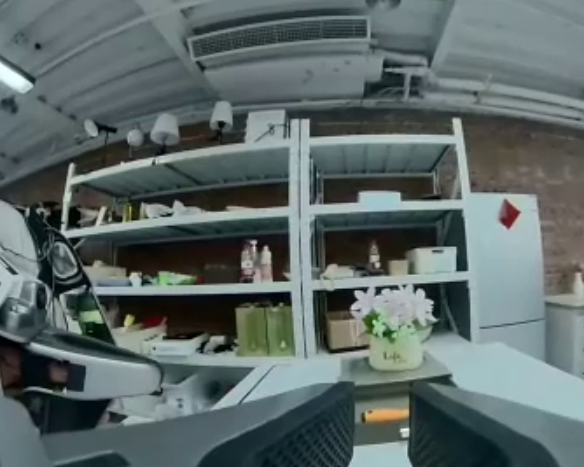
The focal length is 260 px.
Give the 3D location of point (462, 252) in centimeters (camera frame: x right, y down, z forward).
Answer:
(98.1, 10.4, 131.5)

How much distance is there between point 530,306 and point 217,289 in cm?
190.4

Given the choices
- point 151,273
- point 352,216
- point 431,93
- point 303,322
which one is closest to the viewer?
point 303,322

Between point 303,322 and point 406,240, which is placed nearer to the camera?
point 303,322

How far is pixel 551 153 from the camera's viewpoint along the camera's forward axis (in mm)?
1708

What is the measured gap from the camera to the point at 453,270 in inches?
49.19

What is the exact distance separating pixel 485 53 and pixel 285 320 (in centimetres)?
264.4

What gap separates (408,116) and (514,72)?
1.19 m

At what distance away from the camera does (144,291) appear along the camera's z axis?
5.587 ft

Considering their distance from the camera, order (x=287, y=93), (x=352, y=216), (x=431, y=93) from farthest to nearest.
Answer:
(x=287, y=93) > (x=431, y=93) > (x=352, y=216)

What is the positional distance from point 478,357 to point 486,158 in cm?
204.8

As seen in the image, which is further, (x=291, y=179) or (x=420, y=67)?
(x=420, y=67)

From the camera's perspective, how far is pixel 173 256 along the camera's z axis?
2346 mm

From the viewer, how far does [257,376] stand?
2.307 feet

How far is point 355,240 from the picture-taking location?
2007 mm

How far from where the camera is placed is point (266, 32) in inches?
63.91

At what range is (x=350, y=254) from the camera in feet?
6.57

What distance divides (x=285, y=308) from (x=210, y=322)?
97.7 cm

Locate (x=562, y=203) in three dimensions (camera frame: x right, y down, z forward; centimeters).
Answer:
(244.4, -34.8, 161.3)

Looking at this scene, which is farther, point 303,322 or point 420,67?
point 420,67

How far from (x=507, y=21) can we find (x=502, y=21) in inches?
1.70

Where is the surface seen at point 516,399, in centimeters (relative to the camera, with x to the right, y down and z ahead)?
(40.8, 32.6, 32.4)

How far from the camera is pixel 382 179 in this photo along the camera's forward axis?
79.83 inches
